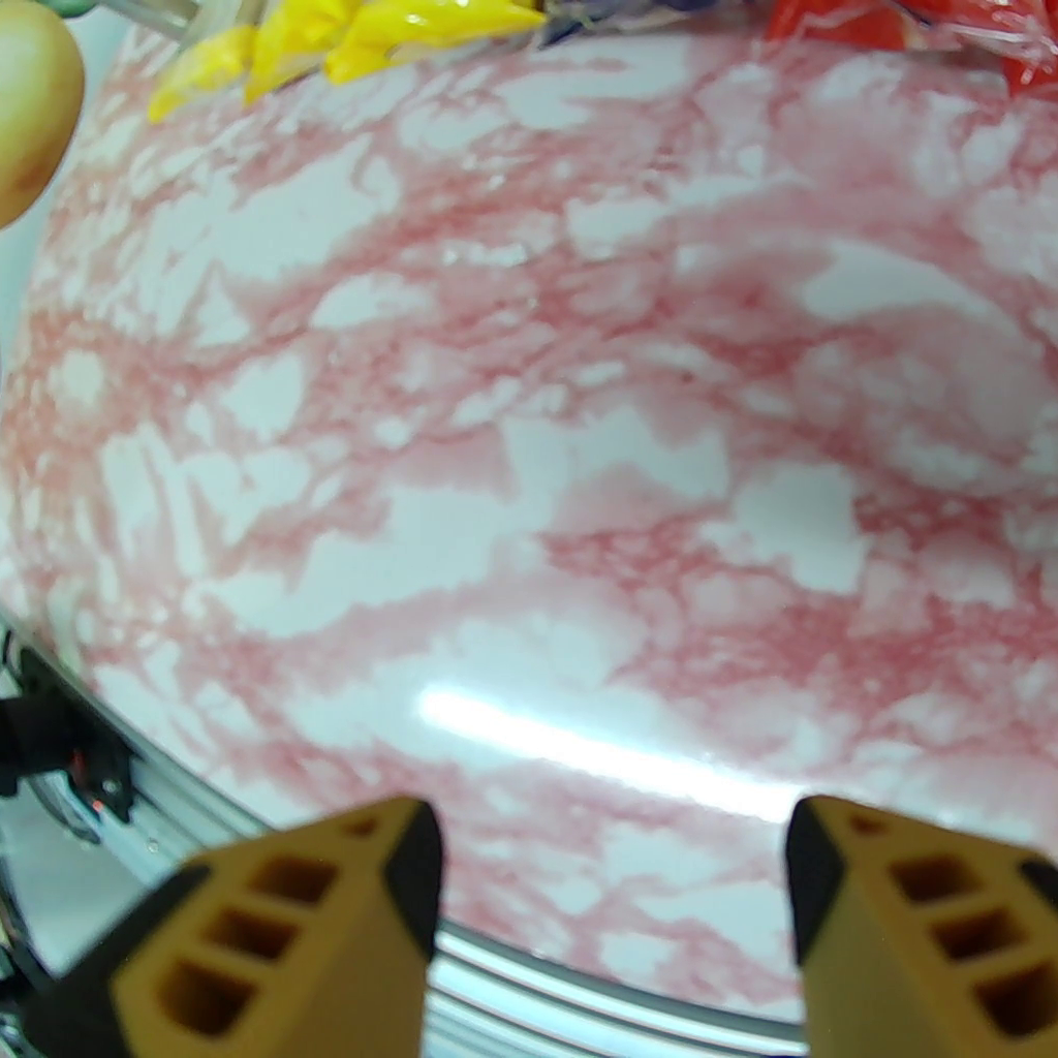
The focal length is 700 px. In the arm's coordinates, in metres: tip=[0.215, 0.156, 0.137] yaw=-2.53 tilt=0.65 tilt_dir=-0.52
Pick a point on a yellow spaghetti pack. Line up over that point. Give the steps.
Yellow spaghetti pack: at (386, 34)
Where the gripper would land: (753, 687)
Error right in the image ≈ -0.092 m
Error up in the image ≈ 0.212 m
Image right, in the arm's axes = (cos(yaw), sin(yaw)) = (cos(-2.53), sin(-2.53)) = (-0.819, -0.574)
Image up, in the arm's axes = (-sin(yaw), cos(yaw)) = (0.574, -0.819)
Move = error right × image right + error up × image up = -0.092 × (-0.819, -0.574) + 0.212 × (0.574, -0.819) = (0.197, -0.121) m
Goal = tip + move = (0.215, 0.156) + (0.197, -0.121) = (0.412, 0.035) m
Length of the move = √(0.197² + (-0.121)²) = 0.231 m
Lined up before the move (within 0.02 m)? 0.231 ≥ 0.02, so no
